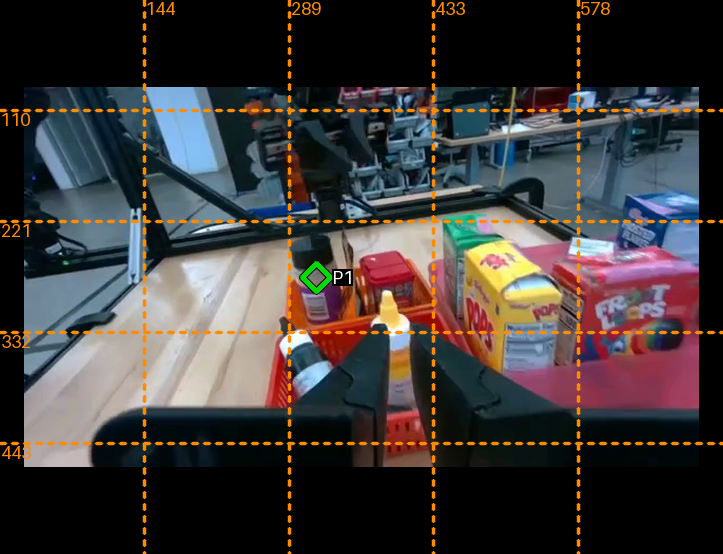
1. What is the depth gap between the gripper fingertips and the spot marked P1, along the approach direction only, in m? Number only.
0.239
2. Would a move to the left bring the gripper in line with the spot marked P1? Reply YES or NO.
YES.
